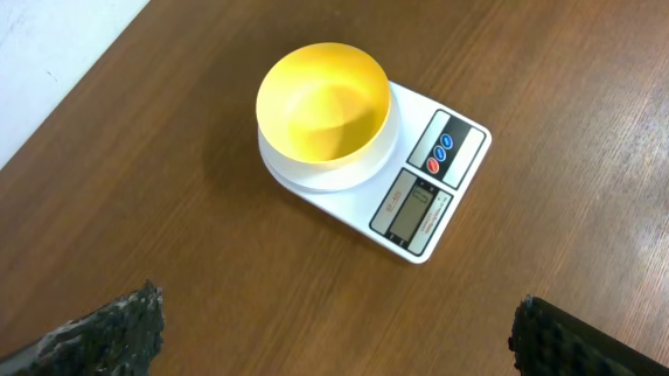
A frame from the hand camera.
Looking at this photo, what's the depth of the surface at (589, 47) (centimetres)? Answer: About 40.0 centimetres.
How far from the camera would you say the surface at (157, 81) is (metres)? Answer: Roughly 0.473 metres.
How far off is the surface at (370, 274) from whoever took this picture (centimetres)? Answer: 36.3 centimetres, roughly.
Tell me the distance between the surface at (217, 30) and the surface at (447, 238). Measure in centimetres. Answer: Close to 38.0 centimetres.
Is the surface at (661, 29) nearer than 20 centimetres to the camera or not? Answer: no
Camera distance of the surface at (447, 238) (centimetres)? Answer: I'd estimate 36.2 centimetres.
